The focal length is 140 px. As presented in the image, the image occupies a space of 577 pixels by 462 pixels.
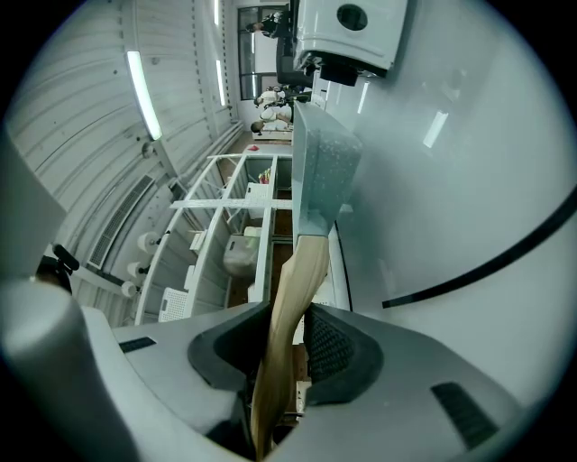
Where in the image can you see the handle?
(293, 280)

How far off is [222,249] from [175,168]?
5.902 ft

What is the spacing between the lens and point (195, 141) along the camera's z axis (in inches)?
89.42

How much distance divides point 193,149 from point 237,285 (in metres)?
2.97

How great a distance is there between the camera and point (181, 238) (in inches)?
43.73

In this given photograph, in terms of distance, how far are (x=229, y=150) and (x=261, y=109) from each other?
1.95 meters

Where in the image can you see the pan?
(324, 171)

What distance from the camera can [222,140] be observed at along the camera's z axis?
2.82 m

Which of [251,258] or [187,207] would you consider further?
[187,207]

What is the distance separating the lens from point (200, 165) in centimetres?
217.2

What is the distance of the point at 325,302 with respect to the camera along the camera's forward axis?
651 millimetres

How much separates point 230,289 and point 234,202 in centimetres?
85.6

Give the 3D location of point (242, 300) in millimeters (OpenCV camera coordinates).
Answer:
(-466, 672, 1261)

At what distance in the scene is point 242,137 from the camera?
3.71m

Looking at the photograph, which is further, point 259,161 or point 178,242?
point 259,161

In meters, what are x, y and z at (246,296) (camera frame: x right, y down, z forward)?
(-0.433, 0.632, 1.289)

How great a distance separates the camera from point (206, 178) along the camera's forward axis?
1466 millimetres

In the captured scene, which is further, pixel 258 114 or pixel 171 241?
pixel 258 114

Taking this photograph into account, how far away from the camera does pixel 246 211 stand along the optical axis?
1.86 meters
